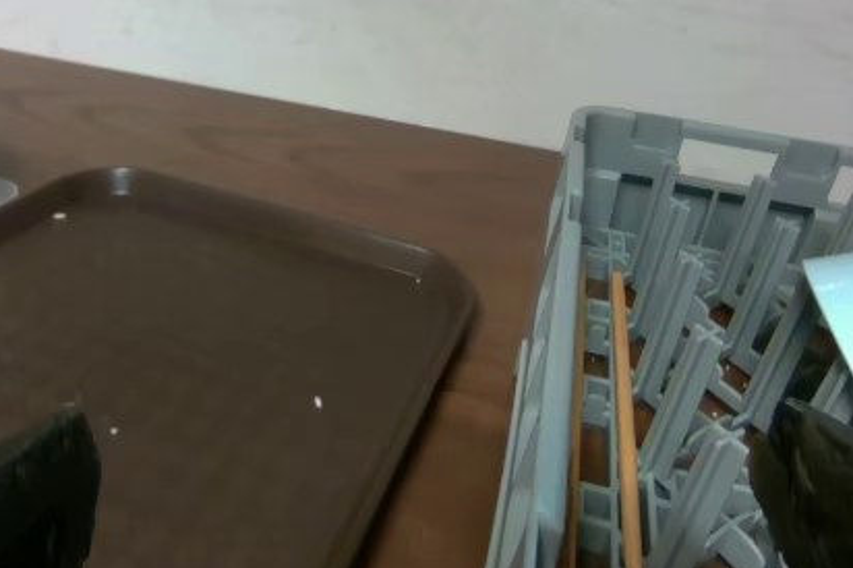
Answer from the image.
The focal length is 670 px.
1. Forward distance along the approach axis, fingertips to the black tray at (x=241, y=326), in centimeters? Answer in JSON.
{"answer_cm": 23.4}
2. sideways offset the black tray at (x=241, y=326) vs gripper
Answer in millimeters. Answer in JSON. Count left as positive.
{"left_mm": 96}
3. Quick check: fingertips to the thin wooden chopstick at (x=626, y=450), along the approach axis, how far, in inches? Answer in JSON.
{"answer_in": 5.9}
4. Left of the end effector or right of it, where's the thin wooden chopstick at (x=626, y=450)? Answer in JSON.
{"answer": "right"}
